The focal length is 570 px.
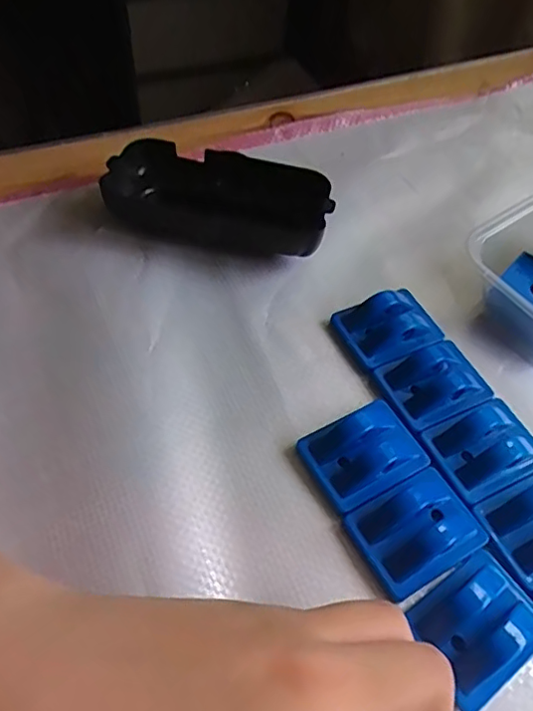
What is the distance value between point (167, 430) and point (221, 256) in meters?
0.10

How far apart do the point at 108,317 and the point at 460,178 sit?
22.7cm

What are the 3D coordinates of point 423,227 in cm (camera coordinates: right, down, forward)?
(8.7, -7.1, 31.6)

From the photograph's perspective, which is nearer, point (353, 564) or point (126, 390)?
point (353, 564)

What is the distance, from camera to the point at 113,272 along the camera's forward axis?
279 mm

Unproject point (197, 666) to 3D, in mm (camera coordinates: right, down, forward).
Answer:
(-16, 71, 130)

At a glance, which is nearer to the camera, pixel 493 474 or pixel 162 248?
pixel 493 474

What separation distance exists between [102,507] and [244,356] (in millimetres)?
88

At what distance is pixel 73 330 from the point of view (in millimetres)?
256

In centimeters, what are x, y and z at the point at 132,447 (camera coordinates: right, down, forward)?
(-5.3, 3.6, 22.4)

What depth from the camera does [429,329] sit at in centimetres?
27.2

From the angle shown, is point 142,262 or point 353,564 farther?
point 142,262

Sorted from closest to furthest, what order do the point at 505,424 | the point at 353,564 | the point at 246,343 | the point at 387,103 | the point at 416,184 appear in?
the point at 353,564
the point at 505,424
the point at 246,343
the point at 416,184
the point at 387,103

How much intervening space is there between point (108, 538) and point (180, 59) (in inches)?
45.24

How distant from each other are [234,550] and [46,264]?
16.6 cm

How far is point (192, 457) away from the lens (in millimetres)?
224

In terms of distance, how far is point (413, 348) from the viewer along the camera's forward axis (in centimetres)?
26.3

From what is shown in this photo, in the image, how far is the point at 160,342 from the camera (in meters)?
0.26

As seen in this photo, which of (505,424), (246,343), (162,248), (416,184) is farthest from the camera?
(416,184)

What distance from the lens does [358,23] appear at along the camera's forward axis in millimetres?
1093

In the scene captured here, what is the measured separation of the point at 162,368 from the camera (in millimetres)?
246

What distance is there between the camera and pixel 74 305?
0.865 feet
